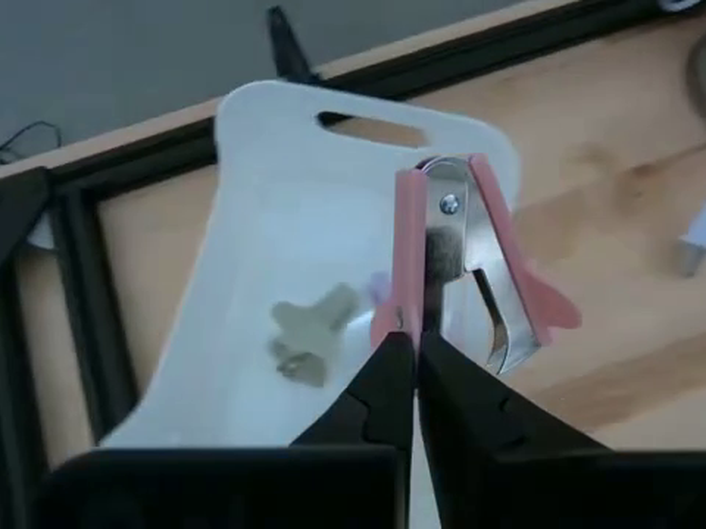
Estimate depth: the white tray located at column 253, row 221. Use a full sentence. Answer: Looking through the camera, the white tray located at column 253, row 221 is about 25.3cm away.
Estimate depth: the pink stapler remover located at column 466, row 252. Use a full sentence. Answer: Looking through the camera, the pink stapler remover located at column 466, row 252 is about 11.0cm away.
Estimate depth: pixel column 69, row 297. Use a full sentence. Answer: Looking through the camera, pixel column 69, row 297 is about 26.0cm away.
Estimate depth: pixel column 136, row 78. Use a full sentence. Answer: Looking through the camera, pixel column 136, row 78 is about 139.5cm away.
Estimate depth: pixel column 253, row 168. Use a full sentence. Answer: Looking through the camera, pixel column 253, row 168 is about 23.9cm away.
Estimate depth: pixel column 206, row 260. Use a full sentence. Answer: Looking through the camera, pixel column 206, row 260 is about 22.6cm away.
